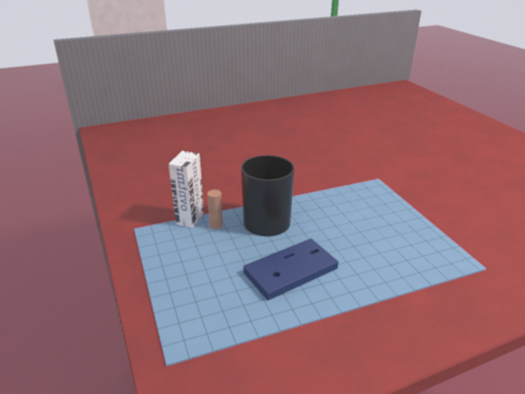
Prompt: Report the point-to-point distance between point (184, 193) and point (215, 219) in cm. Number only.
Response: 6.2

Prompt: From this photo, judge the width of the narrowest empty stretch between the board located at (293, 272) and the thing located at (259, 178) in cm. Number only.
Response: 4.4

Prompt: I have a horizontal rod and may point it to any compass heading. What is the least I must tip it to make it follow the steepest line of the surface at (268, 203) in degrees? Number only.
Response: 89

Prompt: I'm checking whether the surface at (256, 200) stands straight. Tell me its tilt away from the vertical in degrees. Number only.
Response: 1

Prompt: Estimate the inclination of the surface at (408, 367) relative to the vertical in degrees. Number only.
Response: 90

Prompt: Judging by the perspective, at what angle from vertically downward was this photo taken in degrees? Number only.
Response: 58

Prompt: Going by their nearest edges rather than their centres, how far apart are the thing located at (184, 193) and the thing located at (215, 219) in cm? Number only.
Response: 2.2

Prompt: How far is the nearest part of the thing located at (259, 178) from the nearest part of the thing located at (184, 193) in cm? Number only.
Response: 6.6

